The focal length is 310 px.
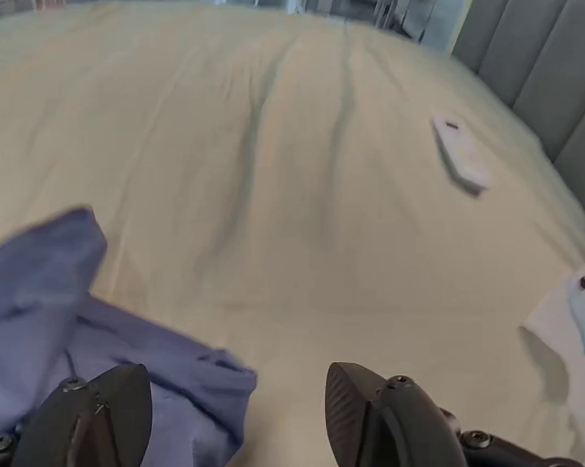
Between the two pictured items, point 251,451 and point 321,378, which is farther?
point 321,378

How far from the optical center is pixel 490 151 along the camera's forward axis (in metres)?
0.374

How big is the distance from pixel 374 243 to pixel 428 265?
1.82 inches

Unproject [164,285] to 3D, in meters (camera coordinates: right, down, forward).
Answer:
(-0.072, 0.030, 0.161)

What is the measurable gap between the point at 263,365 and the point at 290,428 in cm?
3.5

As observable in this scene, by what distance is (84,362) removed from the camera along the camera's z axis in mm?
151

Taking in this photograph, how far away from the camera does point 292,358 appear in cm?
15.5

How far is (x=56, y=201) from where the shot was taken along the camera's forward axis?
174 millimetres

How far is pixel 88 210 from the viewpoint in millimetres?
166

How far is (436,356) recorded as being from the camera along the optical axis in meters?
0.175

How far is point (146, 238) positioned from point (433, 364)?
197 millimetres

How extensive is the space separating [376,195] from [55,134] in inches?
11.50

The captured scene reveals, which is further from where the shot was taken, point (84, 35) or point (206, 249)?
point (84, 35)

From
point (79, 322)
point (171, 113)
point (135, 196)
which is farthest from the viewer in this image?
point (171, 113)

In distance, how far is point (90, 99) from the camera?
256 millimetres

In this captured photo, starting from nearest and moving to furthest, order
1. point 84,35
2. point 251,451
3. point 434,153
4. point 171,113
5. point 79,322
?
point 251,451 < point 79,322 < point 171,113 < point 434,153 < point 84,35

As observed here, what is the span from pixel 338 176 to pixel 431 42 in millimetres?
3137

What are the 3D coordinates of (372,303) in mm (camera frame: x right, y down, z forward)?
(51, 43, 188)

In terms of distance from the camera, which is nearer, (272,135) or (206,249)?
(206,249)

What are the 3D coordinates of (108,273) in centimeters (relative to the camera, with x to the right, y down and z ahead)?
(-10.6, 2.4, 15.6)

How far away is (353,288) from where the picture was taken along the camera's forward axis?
0.628ft

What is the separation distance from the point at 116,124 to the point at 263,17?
0.510 metres

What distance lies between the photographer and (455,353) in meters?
0.178
